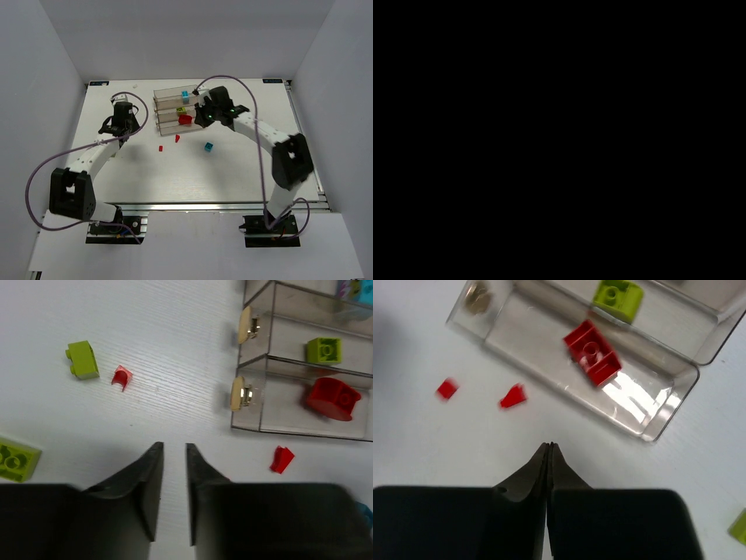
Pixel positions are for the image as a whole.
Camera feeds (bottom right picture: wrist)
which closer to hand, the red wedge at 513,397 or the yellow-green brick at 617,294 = the red wedge
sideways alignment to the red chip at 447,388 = left 14 centimeters
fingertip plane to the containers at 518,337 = 17 centimeters
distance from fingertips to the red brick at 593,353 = 12 centimeters
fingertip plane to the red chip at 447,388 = 13 centimeters
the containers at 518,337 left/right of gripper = left
